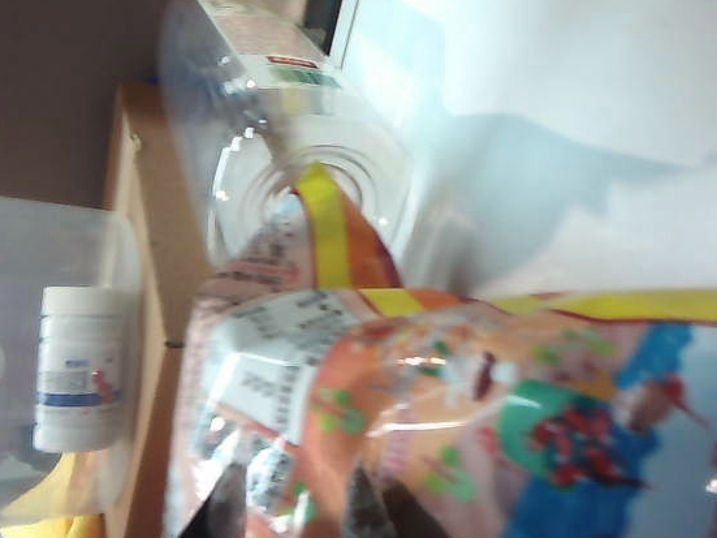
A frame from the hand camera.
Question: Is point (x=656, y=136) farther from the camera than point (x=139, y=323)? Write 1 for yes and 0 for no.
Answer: 0

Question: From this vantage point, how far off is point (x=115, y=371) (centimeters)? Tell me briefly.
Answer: Along the camera's viewing axis, point (x=115, y=371) is 23.6 cm out.

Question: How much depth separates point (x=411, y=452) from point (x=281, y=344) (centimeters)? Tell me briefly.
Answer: The front-to-back separation from point (x=411, y=452) back to point (x=281, y=344) is 2.1 cm.

